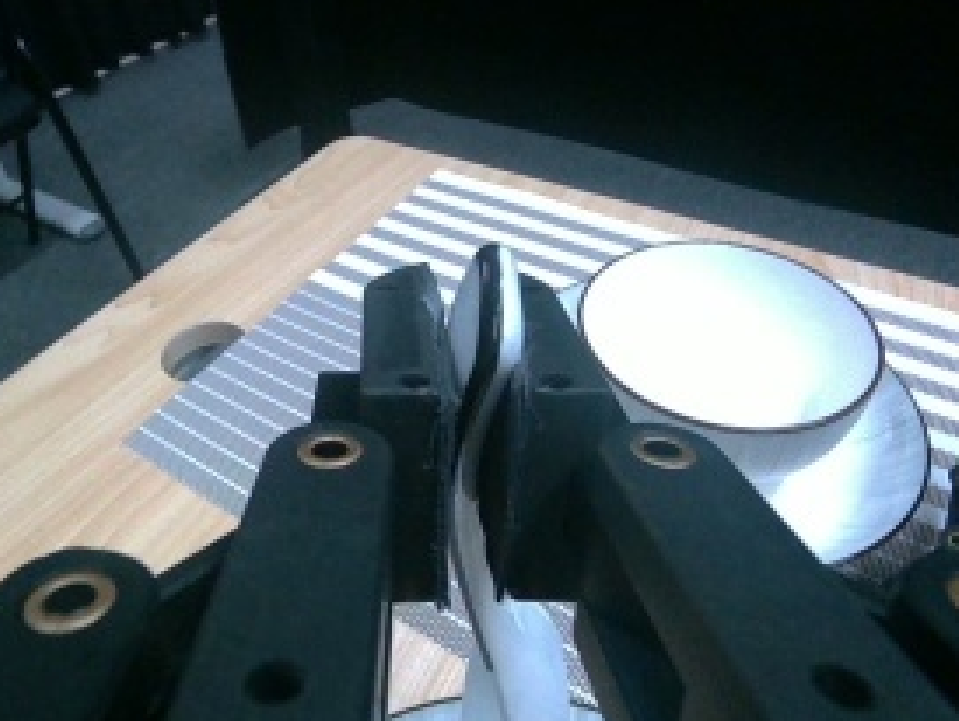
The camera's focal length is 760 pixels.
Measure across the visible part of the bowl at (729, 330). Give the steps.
Physical size ≈ 11.3 cm
Opposite edges: (595, 278), (858, 417)
Size in pixels = √((858 - 595)² + (417 - 278)²) = 297 px
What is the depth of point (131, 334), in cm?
44.7
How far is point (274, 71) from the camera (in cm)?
147.6
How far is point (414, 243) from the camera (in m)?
0.493
